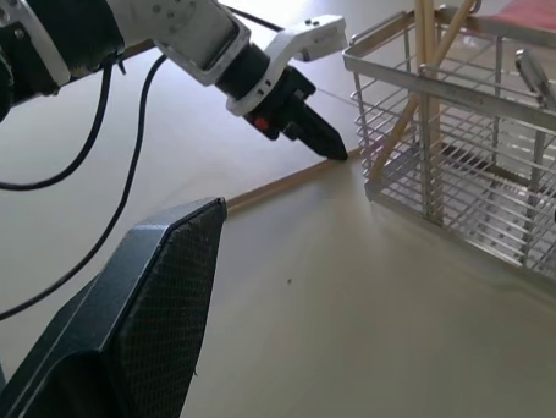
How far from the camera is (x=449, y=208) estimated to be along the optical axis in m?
0.365

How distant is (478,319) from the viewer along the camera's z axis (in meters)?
0.297

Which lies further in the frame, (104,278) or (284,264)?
(284,264)

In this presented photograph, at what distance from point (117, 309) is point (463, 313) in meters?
0.281

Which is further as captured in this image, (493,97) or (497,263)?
(497,263)

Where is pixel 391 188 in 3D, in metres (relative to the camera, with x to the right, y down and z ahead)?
(0.094, -0.017, 0.394)

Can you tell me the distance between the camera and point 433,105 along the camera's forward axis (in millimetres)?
314

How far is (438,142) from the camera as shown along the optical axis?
1.076 ft

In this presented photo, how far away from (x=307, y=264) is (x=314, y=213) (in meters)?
0.056

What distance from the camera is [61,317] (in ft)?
0.218

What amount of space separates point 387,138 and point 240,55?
130 millimetres

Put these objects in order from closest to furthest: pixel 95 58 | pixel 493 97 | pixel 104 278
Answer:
pixel 104 278 < pixel 493 97 < pixel 95 58

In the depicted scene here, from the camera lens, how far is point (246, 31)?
1.189 ft

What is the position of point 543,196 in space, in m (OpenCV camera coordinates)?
(0.155, -0.007, 0.270)

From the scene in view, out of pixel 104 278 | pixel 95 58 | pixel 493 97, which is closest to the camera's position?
pixel 104 278

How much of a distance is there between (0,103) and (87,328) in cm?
26.0

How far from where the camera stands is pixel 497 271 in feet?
1.046

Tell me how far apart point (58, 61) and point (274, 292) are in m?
0.210

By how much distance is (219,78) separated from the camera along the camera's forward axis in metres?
0.374

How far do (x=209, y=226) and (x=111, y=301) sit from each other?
0.098ft

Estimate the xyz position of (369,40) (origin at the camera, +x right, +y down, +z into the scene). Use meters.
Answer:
(0.063, -0.116, 0.323)

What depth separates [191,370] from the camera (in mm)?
81

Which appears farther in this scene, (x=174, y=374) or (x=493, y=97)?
(x=493, y=97)
